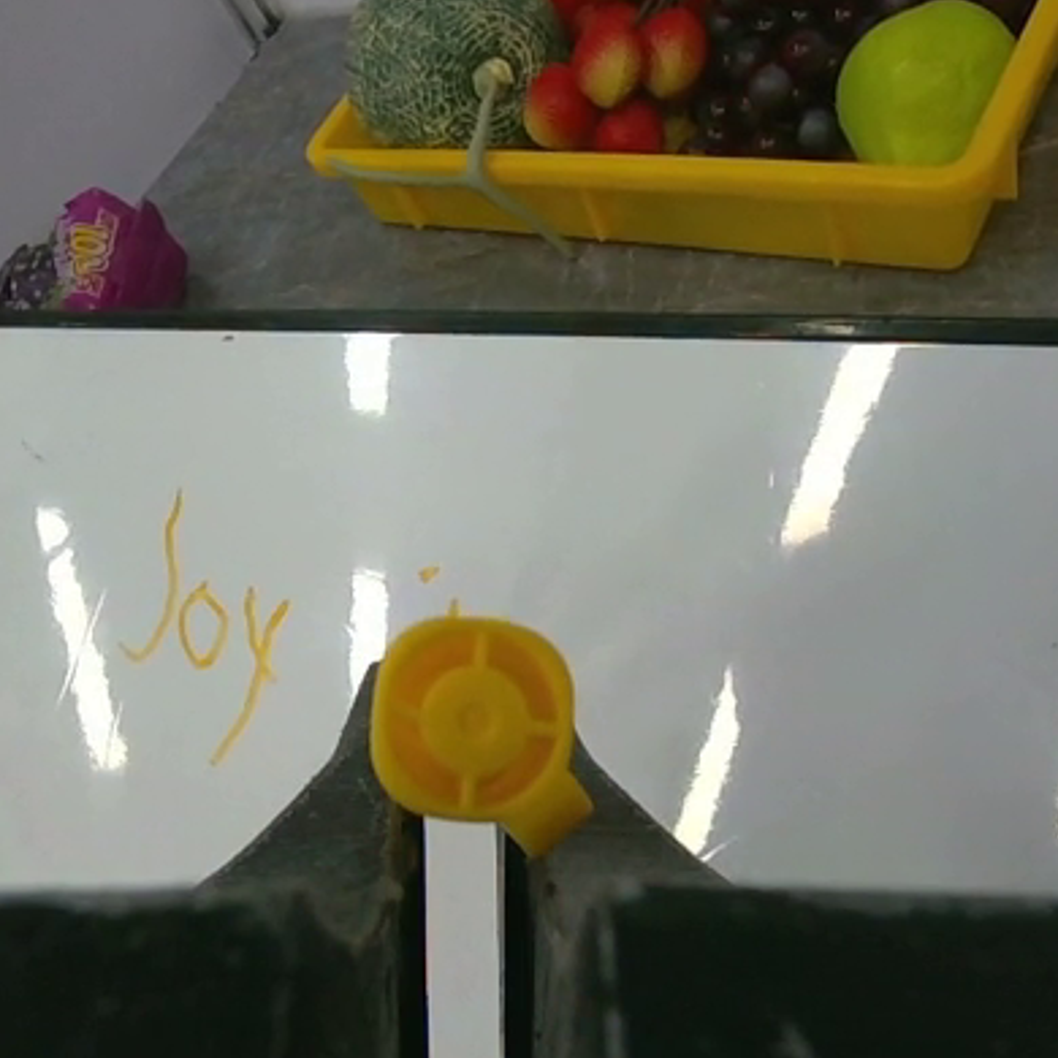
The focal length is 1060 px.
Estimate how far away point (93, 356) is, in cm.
31.3
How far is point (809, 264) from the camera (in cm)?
48.6
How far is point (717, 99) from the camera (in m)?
0.52
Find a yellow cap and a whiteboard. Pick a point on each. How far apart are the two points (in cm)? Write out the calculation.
Yellow cap: at (473, 695), depth ~ 7.9 cm
Whiteboard: at (961, 617), depth ~ 22.3 cm
Offset in the image plane ~ 10.2 cm
Depth offset = 22.3 - 7.9 = 14.4 cm
Straight-line distance = sqrt(offset in the image plane**2 + depth offset**2) = sqrt(10.2**2 + 14.4**2) = 17.6 cm
